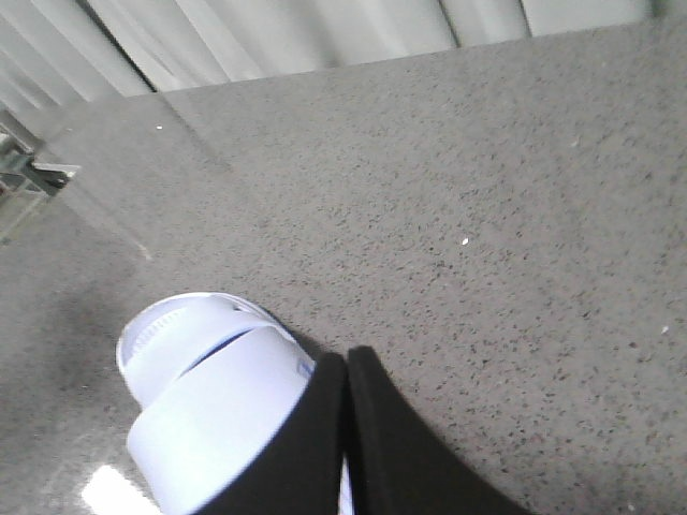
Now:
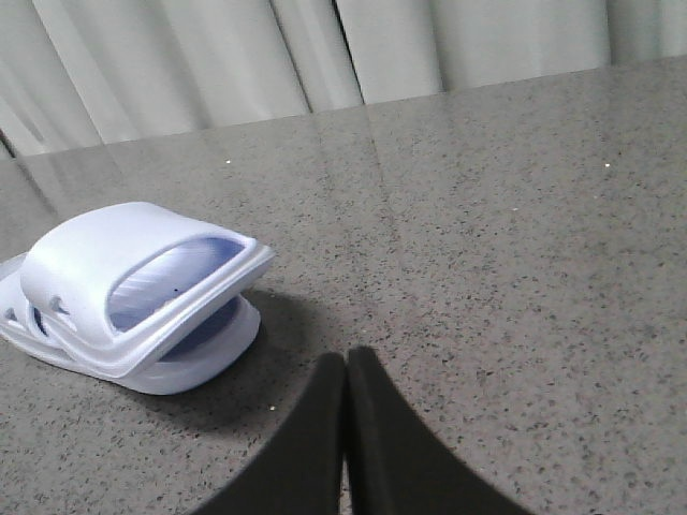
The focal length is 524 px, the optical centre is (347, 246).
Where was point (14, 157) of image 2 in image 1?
[155, 91]
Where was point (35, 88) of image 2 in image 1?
[156, 27]
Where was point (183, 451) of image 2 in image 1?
out of view
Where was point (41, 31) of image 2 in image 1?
out of view
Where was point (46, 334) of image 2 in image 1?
hidden
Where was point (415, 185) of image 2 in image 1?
[606, 234]
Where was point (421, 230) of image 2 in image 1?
[614, 340]
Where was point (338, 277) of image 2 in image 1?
[493, 406]
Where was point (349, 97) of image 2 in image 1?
[510, 28]
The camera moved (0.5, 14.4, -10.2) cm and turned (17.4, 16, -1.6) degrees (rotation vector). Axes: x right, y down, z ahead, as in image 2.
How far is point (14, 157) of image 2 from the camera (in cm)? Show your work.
In image 1: (155, 91)
Lens distortion: small
Corrected for the turn = (155, 91) rotated by (-17.4, -16, 1.6) degrees = (-18, 237)
Shift in y = 237 - 157 = 80 px
Pixels from centre = 237 - 246 = -9 px
Depth = (focal length * move down - pixels from centre * move ahead) / shift = (524 * 14.4 - (-9) * (-10.2)) / 80 = (7545.6 - 91.8) / 80 = 7453.8 / 80 = 93.2 cm
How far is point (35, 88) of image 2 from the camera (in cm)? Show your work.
In image 1: (156, 27)
Lens distortion: small
Corrected for the turn = (156, 27) rotated by (-17.4, -16, 1.6) degrees = (-4, 172)
Shift in y = 172 - 88 = 84 px
Pixels from centre = 172 - 246 = -74 px
Depth = (focal length * move down - pixels from centre * move ahead) / shift = (524 * 14.4 - (-74) * (-10.2)) / 84 = (7545.6 - 754.8) / 84 = 6790.8 / 84 = 80.8 cm
